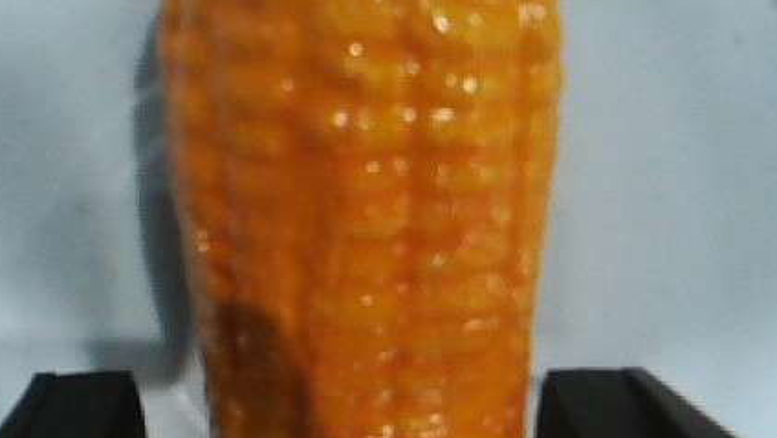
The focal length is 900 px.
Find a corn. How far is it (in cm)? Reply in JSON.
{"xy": [363, 26], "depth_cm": 8.6}
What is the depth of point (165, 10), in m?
0.100
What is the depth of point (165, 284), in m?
0.136
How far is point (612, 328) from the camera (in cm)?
13.7
